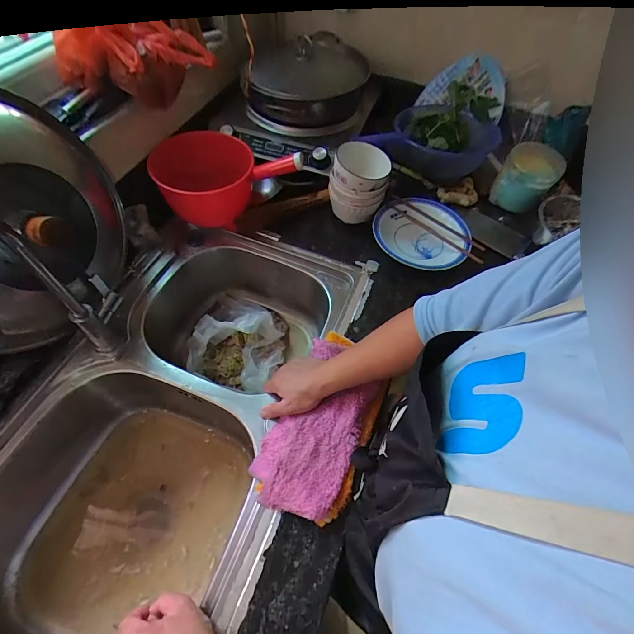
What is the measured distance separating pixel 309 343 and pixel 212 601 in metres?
0.479

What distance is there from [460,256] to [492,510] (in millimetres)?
584

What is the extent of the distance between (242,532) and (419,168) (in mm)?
806

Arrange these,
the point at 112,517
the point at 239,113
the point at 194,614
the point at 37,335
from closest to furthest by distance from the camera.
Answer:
1. the point at 194,614
2. the point at 37,335
3. the point at 112,517
4. the point at 239,113

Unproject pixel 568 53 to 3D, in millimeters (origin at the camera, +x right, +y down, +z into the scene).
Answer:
(661, -692, 897)

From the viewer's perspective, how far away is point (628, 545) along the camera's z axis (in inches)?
5.40

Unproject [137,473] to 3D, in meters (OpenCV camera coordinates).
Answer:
(-0.337, 0.294, 0.641)

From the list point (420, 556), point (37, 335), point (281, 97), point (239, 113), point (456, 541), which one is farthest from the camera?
point (239, 113)

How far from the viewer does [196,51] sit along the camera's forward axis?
59.4 centimetres

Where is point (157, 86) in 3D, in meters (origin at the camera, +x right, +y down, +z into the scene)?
(-0.296, -0.428, 0.635)

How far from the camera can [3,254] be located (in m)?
0.397

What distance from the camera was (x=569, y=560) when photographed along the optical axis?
14.7 cm

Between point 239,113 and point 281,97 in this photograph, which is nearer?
point 281,97

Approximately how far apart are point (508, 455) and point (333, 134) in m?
0.790

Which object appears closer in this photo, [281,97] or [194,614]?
[194,614]

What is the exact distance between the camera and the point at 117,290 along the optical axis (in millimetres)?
615

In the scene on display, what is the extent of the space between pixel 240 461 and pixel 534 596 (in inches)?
23.11

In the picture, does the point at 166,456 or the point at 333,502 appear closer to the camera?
the point at 333,502

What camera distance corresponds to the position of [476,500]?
19.7 cm

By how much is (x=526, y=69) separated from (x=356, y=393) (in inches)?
37.75

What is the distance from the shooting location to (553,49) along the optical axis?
35.08 inches

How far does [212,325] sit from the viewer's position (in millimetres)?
698

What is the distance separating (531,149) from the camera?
79.1 cm
